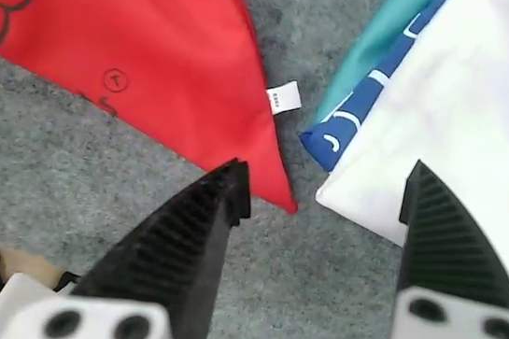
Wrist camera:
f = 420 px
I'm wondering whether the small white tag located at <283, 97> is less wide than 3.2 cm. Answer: yep
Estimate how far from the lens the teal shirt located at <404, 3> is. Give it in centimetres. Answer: 20.4
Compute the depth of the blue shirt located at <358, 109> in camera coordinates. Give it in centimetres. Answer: 20.3
